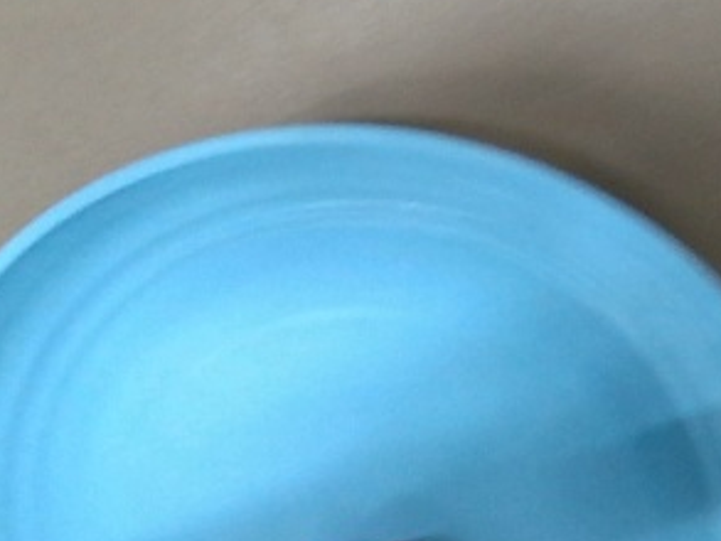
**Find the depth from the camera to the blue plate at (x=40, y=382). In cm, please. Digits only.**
20.8

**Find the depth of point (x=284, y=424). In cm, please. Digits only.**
20.5

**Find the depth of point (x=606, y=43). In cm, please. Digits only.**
18.1

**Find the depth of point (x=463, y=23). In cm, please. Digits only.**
18.5

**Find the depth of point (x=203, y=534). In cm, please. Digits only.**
21.6

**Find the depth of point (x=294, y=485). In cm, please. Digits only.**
20.9

